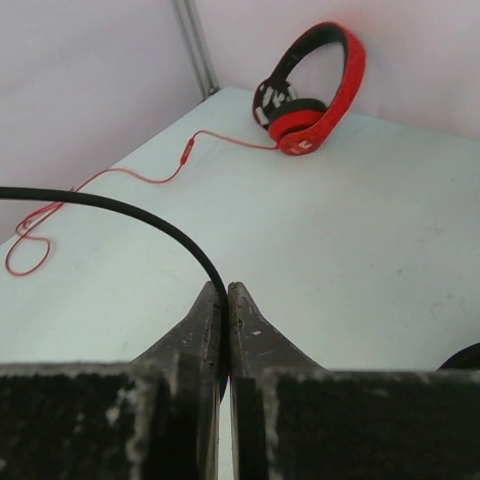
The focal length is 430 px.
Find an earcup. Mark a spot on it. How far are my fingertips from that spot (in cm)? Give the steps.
Where the fingertips would meet: at (224, 292), depth ≈ 14.9 cm
Earcup: at (298, 114), depth ≈ 58.3 cm
Ahead = object depth - fingertip depth = 58.3 - 14.9 = 43.4 cm
Right of the fingertips ≈ 9.8 cm
Down from the fingertips ≈ -18.9 cm
Total distance = √(ahead² + right² + down²) = √(43.4² + 9.8² + (-18.9)²) = 48.3 cm
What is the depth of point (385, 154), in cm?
59.3
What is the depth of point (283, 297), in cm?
46.8
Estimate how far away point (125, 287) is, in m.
0.54
